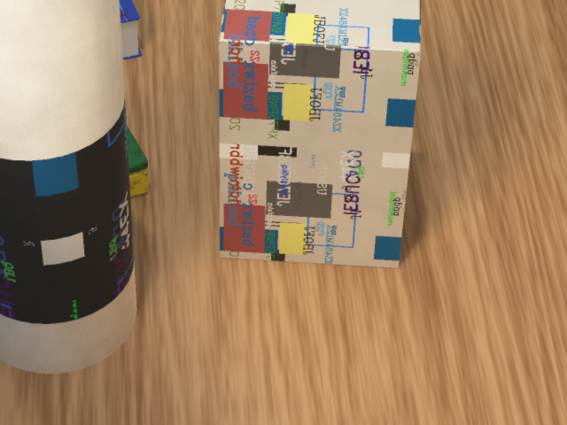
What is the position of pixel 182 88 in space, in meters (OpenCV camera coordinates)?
(-0.064, -0.079, 1.061)

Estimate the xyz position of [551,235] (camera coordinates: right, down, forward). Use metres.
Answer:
(0.156, 0.013, 0.976)

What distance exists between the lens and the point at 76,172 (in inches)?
31.41

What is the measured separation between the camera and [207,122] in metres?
1.039

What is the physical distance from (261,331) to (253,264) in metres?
0.051

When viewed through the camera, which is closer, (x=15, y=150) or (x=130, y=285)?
(x=15, y=150)

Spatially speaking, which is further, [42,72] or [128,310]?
[128,310]

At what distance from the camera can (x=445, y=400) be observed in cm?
88.6

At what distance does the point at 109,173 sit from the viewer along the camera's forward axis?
0.817m

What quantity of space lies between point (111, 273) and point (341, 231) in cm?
14.3

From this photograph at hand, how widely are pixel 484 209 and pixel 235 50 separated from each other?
0.216 m

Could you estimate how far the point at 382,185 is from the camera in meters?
0.908

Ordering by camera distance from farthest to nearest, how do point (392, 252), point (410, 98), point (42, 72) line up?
point (392, 252), point (410, 98), point (42, 72)

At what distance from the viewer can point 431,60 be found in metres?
1.087

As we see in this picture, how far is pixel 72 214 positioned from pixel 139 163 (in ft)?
0.531

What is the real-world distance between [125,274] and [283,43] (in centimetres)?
14.8

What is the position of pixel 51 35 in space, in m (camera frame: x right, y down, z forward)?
(-0.102, -0.078, 0.736)

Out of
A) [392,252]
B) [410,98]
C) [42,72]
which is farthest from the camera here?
[392,252]

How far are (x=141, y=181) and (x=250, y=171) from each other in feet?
0.328

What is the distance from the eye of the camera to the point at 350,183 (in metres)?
0.909

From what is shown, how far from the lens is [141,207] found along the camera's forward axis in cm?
98.4

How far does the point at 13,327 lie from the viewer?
34.28 inches

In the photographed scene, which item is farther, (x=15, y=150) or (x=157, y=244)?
(x=157, y=244)
